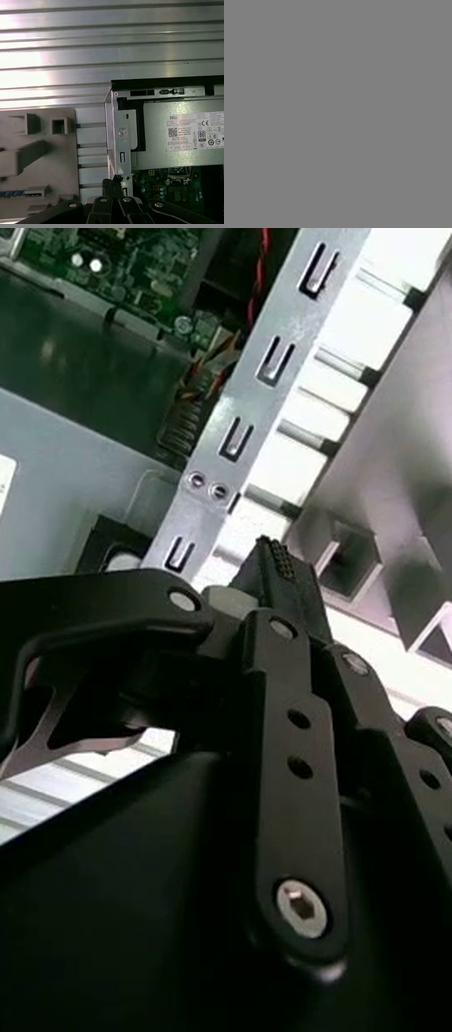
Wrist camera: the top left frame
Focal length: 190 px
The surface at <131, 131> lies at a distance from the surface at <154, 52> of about 24.1 cm.
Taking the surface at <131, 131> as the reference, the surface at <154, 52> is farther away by 18.3 cm.
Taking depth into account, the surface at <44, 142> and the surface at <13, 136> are 6.2 cm apart.
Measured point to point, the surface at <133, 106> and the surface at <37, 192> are 25.1 cm apart.
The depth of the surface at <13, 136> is 34.7 cm.
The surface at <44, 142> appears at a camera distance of 35.4 cm.
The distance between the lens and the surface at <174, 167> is 21.7 cm.
